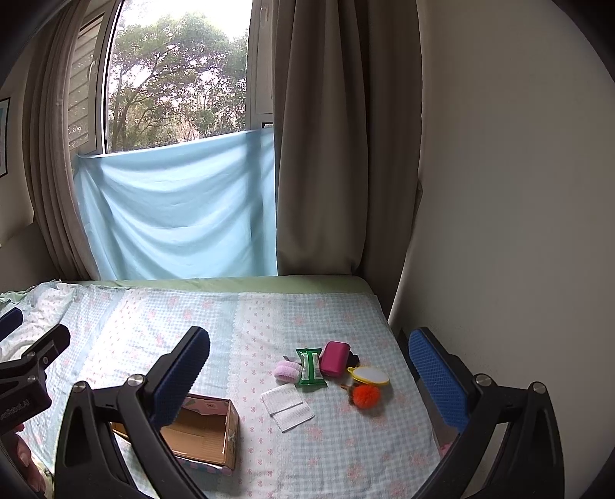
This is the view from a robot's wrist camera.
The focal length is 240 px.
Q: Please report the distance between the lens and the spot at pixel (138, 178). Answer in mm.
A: I'd say 901 mm.
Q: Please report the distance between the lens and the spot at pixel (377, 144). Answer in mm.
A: I'd say 756 mm.
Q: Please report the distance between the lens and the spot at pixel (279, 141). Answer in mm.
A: I'd say 770 mm.
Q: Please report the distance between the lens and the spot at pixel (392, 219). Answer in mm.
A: I'd say 889 mm.
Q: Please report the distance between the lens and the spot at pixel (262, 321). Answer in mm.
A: I'd say 792 mm.
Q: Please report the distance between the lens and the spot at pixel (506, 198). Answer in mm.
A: I'd say 403 mm.
